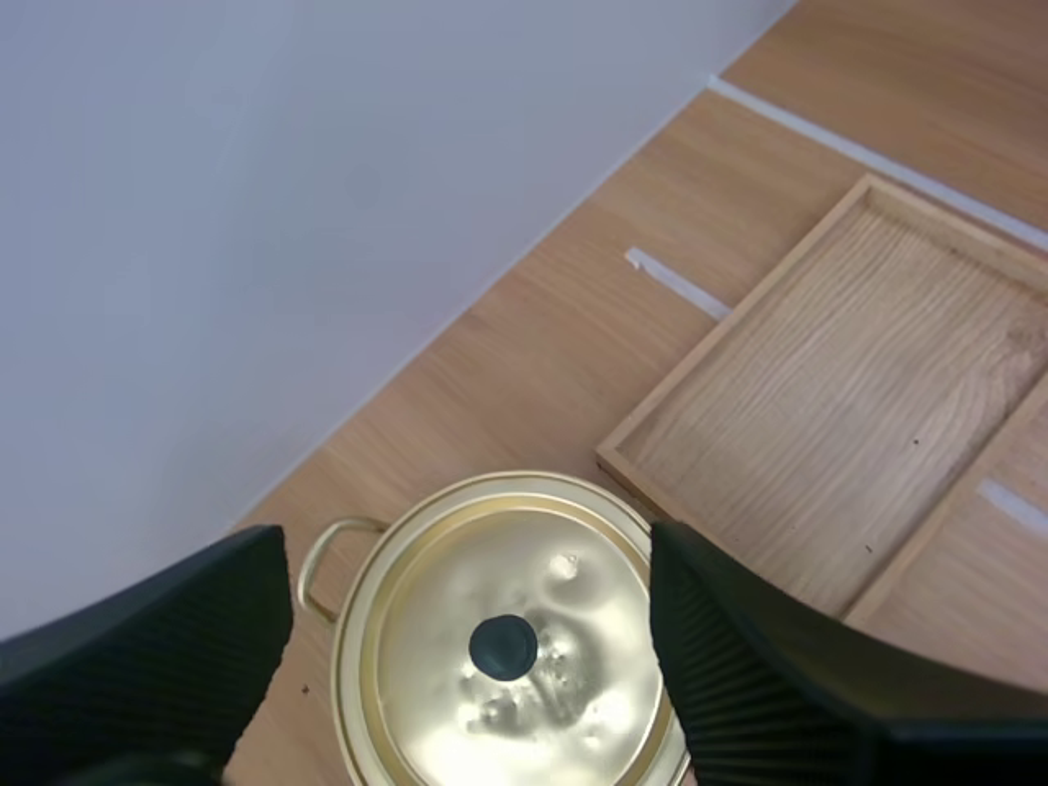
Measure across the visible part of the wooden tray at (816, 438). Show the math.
True size ≈ 15.8 cm
Edges: (746, 299), (973, 488)
Apparent size = √((973 − 746)² + (488 − 299)²) = 295 px
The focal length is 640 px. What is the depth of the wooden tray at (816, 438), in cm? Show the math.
Depth = focal length × true size ÷ apparent size = 640 × 15.8 ÷ 295 = 34.3 cm
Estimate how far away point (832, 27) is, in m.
0.504
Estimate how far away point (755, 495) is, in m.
0.356
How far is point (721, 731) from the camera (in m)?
0.082
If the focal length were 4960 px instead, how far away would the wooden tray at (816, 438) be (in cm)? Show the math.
Depth = focal length × true size ÷ apparent size = 4960 × 15.8 ÷ 295 = 265.7 cm
